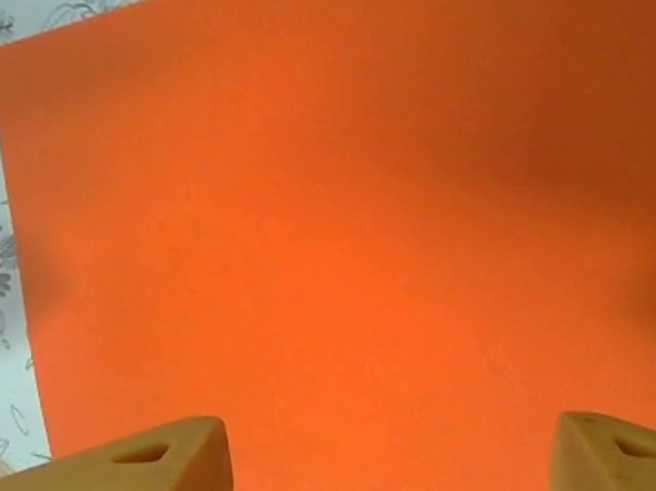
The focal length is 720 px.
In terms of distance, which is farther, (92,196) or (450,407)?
(92,196)

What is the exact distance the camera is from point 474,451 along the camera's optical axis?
0.133 meters

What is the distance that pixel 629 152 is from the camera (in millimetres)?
104

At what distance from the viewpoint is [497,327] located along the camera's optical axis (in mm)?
125

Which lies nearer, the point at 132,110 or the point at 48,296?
the point at 132,110

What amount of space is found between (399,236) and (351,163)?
17 millimetres

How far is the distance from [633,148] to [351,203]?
55 millimetres

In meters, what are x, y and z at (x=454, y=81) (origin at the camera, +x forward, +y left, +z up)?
(0.120, -0.022, 0.028)

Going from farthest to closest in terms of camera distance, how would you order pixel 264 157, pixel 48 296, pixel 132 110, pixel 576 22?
pixel 48 296 > pixel 132 110 > pixel 264 157 > pixel 576 22

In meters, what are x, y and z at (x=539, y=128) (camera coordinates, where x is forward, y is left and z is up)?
(0.112, -0.034, 0.019)

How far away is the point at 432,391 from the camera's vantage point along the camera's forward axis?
0.136 m

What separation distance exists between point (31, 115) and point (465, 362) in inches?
5.57

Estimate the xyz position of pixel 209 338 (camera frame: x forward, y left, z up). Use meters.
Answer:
(0.174, 0.028, -0.022)

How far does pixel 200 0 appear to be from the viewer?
0.506 feet

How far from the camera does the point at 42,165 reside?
205 millimetres

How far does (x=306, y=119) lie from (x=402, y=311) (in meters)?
0.042

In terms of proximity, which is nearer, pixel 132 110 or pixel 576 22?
pixel 576 22

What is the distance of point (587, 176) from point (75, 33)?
0.446 ft

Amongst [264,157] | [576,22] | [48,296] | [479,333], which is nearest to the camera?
[576,22]

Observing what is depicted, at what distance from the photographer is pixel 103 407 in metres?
0.209

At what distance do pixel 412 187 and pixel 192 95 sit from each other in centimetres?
6.0

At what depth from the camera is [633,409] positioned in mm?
112

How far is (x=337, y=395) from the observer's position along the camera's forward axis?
5.98 inches
